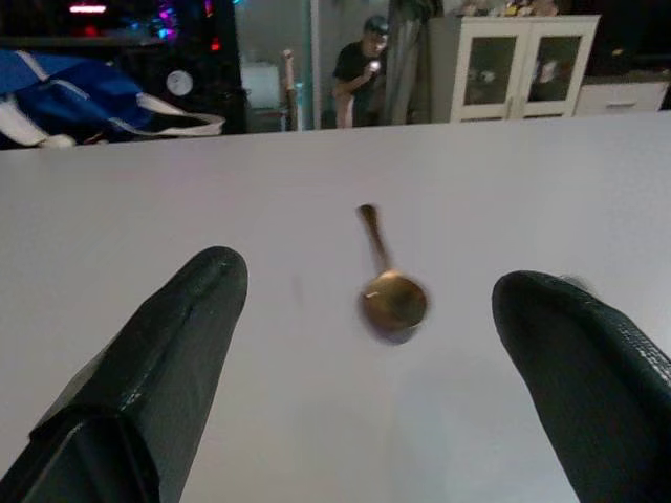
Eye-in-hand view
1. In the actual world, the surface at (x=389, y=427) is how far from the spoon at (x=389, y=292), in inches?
About 4.0 inches
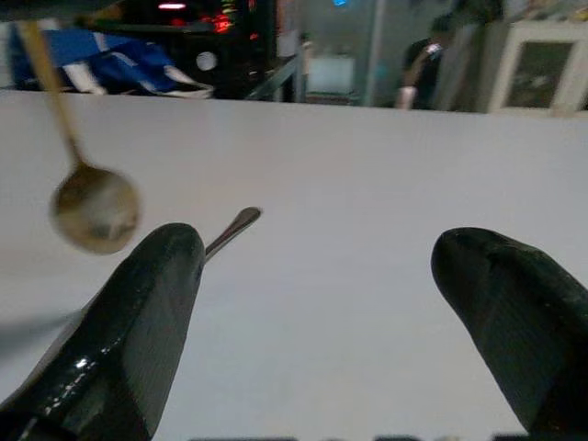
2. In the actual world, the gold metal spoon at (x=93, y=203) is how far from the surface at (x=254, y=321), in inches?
About 4.4 inches
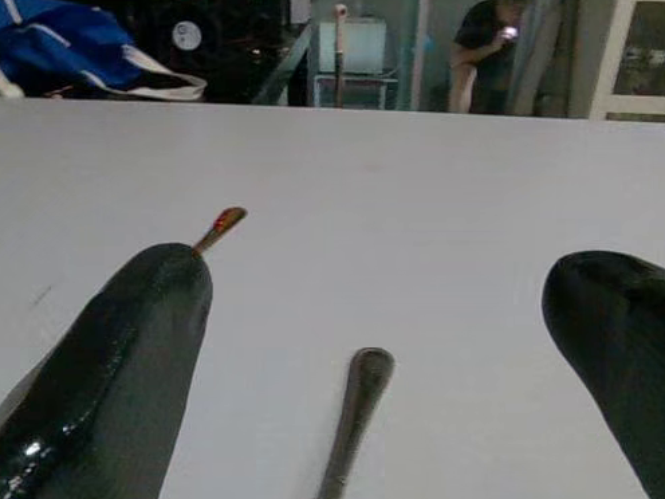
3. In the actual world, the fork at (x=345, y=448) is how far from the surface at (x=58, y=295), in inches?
About 7.6 inches
